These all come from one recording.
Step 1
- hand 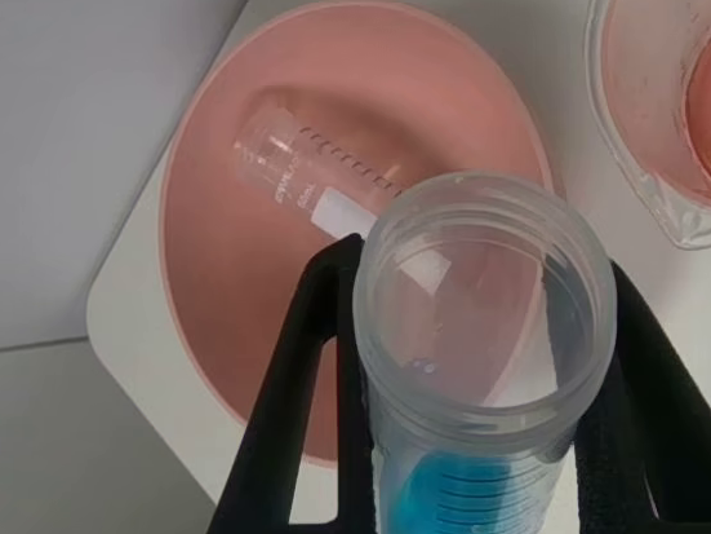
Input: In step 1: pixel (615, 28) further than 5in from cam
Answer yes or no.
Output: Yes.
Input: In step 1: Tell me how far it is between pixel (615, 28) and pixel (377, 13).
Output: 3.3in.
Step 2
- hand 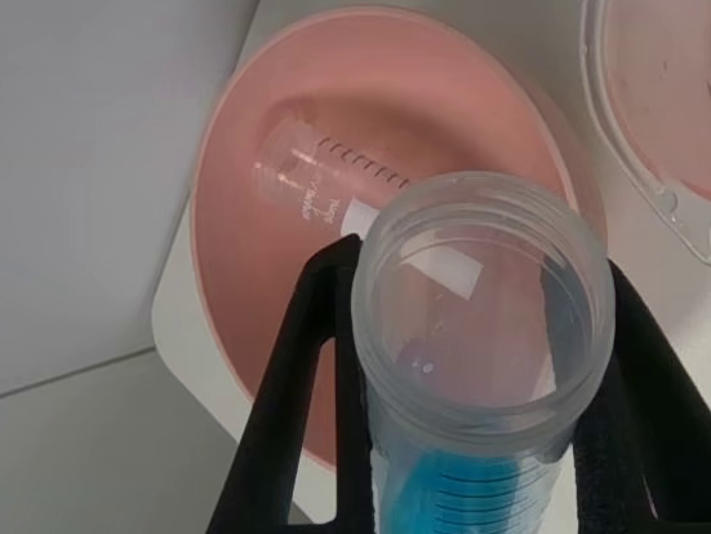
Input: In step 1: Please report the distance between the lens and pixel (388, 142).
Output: 12.4in.
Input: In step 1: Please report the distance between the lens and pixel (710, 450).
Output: 3.3in.
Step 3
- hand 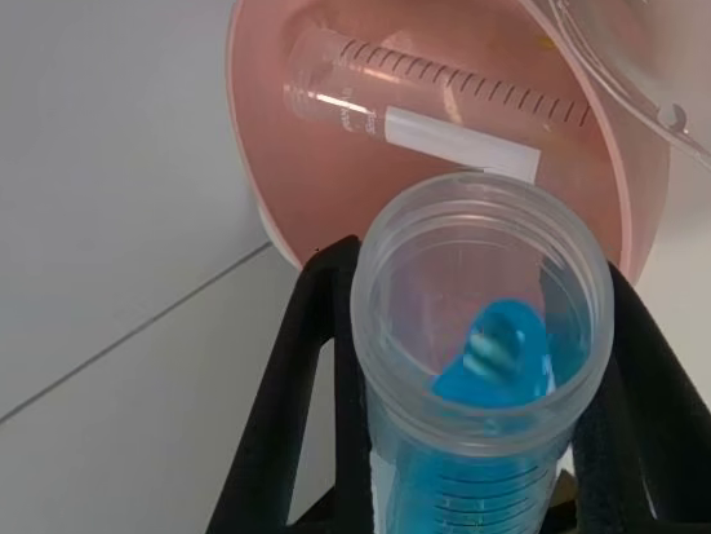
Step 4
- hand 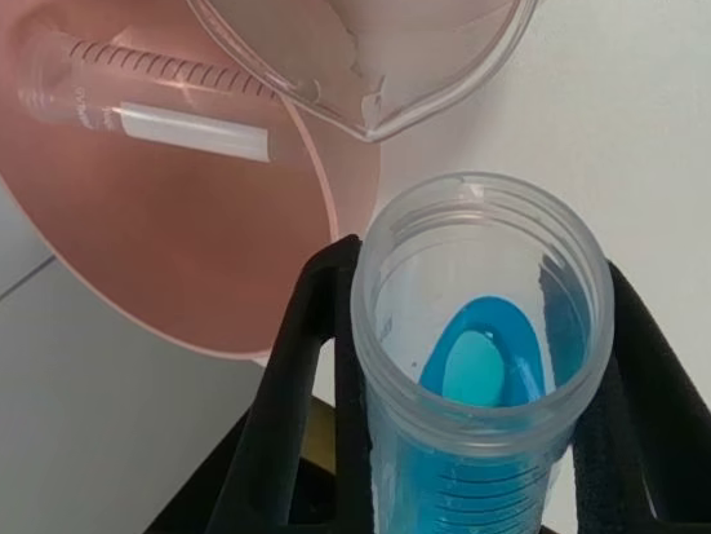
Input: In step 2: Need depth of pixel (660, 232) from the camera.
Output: 10.9in.
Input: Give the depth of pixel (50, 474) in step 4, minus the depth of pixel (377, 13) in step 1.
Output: 12.8in.
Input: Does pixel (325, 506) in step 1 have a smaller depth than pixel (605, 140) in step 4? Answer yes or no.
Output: No.
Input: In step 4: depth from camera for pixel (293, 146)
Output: 10.9in.
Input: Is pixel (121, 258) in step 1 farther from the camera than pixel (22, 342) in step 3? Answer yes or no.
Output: Yes.
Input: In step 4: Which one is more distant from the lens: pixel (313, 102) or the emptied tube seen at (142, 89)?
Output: The emptied tube seen at (142, 89).
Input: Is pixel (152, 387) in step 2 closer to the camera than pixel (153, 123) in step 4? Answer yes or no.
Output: No.
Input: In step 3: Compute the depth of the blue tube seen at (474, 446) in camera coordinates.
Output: 3.9in.
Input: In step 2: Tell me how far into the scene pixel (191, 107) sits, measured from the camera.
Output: 14.9in.
